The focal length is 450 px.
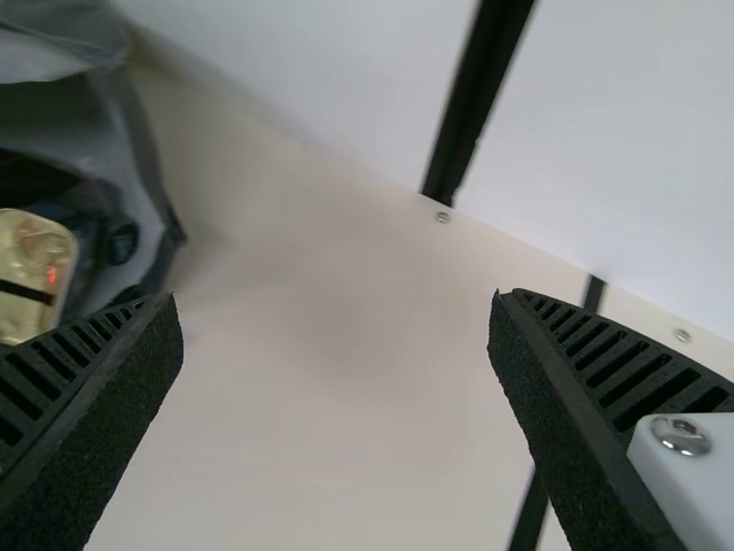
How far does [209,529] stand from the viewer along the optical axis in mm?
297

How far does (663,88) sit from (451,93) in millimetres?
159

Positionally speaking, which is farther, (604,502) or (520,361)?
(520,361)

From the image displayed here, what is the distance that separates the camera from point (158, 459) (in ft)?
1.038

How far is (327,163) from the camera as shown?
1.635ft

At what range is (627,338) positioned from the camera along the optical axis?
0.282 ft

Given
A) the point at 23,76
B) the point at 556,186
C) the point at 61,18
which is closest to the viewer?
the point at 23,76

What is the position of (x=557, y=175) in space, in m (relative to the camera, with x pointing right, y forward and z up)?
(0.169, 0.400, 0.089)

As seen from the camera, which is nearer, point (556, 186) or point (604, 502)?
point (604, 502)

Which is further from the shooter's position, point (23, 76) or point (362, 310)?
point (362, 310)

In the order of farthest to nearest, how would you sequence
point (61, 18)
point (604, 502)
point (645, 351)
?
point (61, 18) → point (645, 351) → point (604, 502)

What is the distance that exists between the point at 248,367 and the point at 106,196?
19.3cm

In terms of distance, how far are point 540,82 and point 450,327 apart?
8.42 inches

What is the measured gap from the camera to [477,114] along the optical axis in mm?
394

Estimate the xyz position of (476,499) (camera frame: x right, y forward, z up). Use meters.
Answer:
(0.080, 0.328, -0.165)

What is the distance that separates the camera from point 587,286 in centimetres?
44.9

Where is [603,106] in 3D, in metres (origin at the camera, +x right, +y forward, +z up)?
(0.179, 0.339, 0.128)

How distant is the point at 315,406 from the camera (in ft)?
1.151

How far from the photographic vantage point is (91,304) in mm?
371

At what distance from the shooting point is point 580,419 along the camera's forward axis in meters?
0.071

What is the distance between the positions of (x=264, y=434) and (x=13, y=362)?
27.3 centimetres

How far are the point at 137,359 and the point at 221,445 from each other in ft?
0.870
